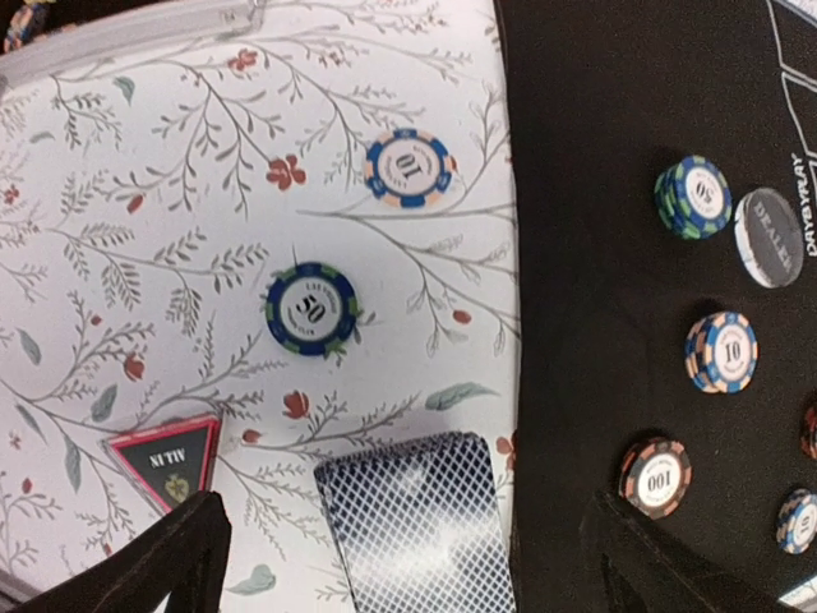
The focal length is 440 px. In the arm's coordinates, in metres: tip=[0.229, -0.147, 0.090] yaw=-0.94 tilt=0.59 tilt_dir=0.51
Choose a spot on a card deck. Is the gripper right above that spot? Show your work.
Card deck: pixel (415, 517)
Where the gripper would land: (393, 463)
Error right in the picture ≈ 0.008 m
Error up in the picture ≈ -0.022 m
Picture right, in the arm's axes = (cos(yaw), sin(yaw)) = (cos(-0.94), sin(-0.94)) = (0.590, -0.808)
Picture up, in the arm's axes = (-sin(yaw), cos(yaw)) = (0.808, 0.590)
Move = error right × picture right + error up × picture up = 0.008 × (0.590, -0.808) + (-0.022) × (0.808, 0.590) = (-0.013, -0.019) m
Goal = tip + move = (0.229, -0.147) + (-0.013, -0.019) = (0.216, -0.166) m
Distance to move = √((-0.013)² + (-0.019)²) = 0.023 m
Lined up (within 0.02 m)? 0.023 ≥ 0.02, so no
